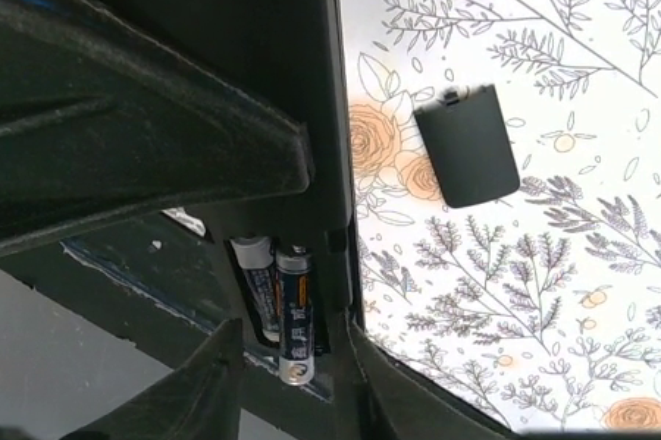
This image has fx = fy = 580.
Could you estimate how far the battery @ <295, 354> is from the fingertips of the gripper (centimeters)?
0.9 cm
